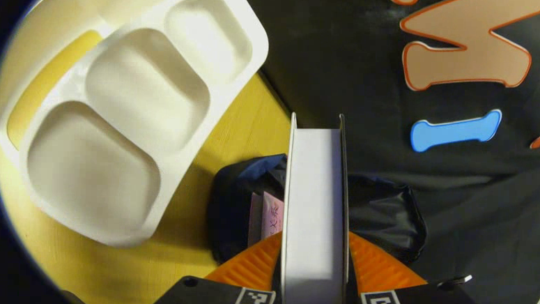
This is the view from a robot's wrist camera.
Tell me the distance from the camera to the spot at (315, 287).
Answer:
I'd say 3.5 in.
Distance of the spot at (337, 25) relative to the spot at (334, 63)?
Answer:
It comes to 3.6 in.
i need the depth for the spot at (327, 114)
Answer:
20.9 in from the camera.
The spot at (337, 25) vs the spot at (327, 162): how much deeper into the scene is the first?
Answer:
Looks like 6.6 in.
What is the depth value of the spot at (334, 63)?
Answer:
Close to 14.7 in.
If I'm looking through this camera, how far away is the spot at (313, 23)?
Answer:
It's 12.1 in away.
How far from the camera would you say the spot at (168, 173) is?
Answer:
It's roughly 6.3 in from the lens.
